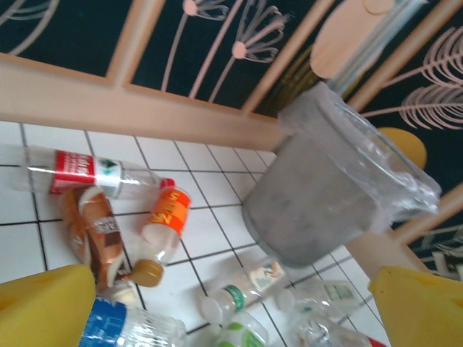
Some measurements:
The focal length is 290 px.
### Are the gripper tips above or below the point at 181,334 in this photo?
The gripper tips appear above the point at 181,334 in the photo.

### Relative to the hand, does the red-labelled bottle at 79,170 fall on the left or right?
The red-labelled bottle at 79,170? left.

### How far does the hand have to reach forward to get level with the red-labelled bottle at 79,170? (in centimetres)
The red-labelled bottle at 79,170 is 28.5 cm ahead.

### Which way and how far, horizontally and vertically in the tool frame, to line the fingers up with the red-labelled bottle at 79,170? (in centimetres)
Go 21.0 cm to the left and 9.6 cm down.

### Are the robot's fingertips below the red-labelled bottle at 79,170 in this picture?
Yes.

